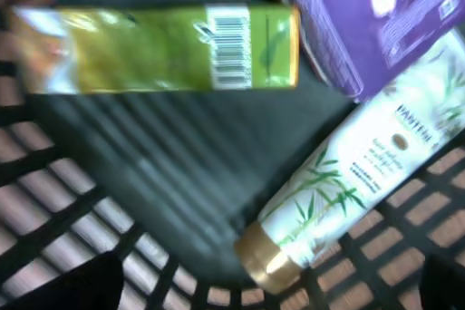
- Placing cropped thumbnails of the barcode at pixel (227,18) and the white Pantene tube at pixel (397,130) side by side in their original left-to-right order, which would be at the left end, the white Pantene tube at pixel (397,130) or the barcode at pixel (227,18)?
A: the barcode
B: the white Pantene tube
- A
- For a narrow frame that holds only half the photo, left or right, which half should go in so the white Pantene tube at pixel (397,130) is included?
A: left
B: right
- B
- With pixel rows counted downward from the top edge, which has the smaller row number, the white Pantene tube at pixel (397,130) or the barcode at pixel (227,18)?
A: the white Pantene tube
B: the barcode
- B
